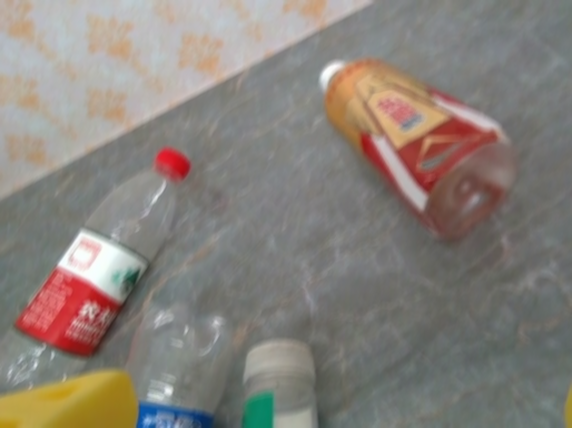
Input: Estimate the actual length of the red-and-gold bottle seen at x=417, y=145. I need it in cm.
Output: 14.5 cm
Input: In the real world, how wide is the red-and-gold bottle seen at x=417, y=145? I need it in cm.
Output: 6.6 cm
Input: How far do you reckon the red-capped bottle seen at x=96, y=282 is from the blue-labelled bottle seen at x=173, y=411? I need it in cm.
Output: 15.3 cm
